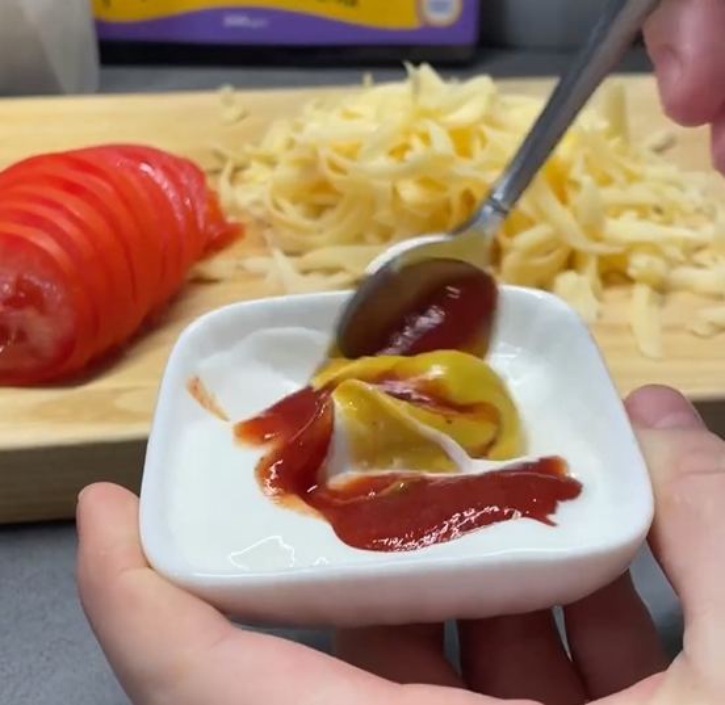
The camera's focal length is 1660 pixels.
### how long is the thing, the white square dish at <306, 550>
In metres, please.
0.080

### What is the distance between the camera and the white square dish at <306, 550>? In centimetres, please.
25.6

